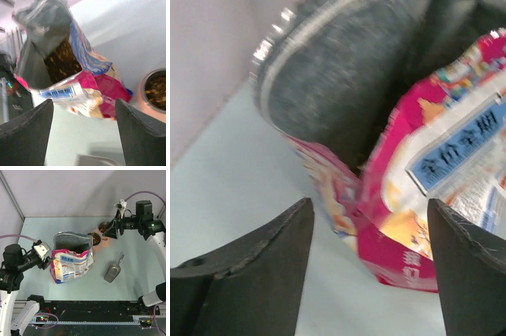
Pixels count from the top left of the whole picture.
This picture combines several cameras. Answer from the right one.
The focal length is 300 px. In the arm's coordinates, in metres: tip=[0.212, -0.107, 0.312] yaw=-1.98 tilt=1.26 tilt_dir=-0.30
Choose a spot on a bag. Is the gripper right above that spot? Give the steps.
Bag: pixel (368, 210)
Spot straight below the gripper: (408, 232)
Error right in the image: about -0.018 m
Error up in the image: about 0.010 m
Image right, in the arm's axes = (cos(yaw), sin(yaw)) = (cos(-1.98), sin(-1.98)) = (-0.398, -0.917)
Image up, in the arm's axes = (-sin(yaw), cos(yaw)) = (0.917, -0.398)
Move = error right * image right + error up * image up = -0.018 * (-0.398, -0.917) + 0.010 * (0.917, -0.398) = (0.016, 0.013) m
Goal = tip + move = (0.212, -0.107) + (0.016, 0.013) = (0.228, -0.094) m
Length of the move = sqrt(0.016^2 + 0.013^2) = 0.021 m
Lined up (within 0.02 m)? 0.021 >= 0.02, so no
